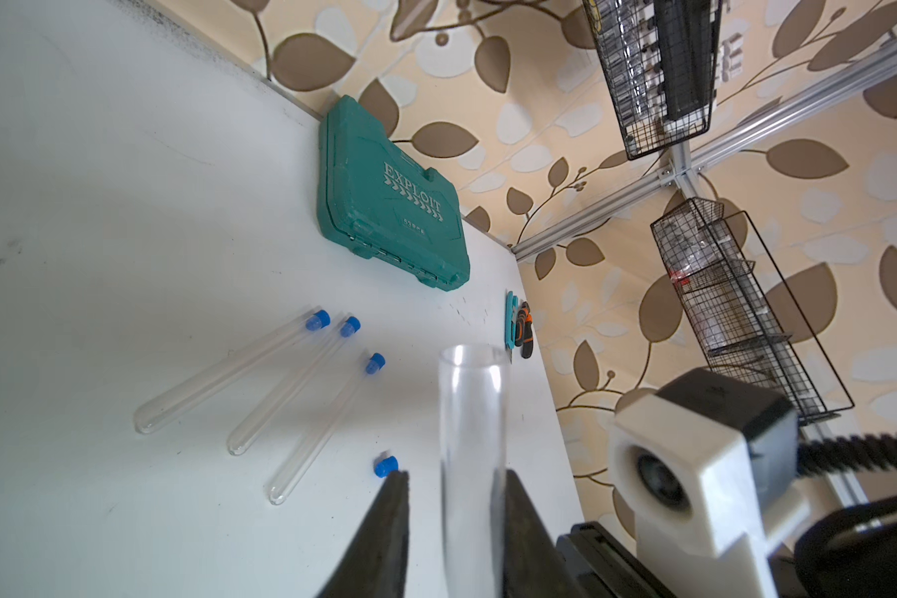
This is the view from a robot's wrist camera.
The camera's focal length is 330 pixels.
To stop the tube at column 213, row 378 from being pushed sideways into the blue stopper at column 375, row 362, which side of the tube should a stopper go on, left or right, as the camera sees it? right
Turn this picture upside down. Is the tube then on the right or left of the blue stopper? right
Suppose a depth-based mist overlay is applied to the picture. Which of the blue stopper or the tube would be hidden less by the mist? the tube
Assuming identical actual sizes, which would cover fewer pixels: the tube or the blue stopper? the blue stopper
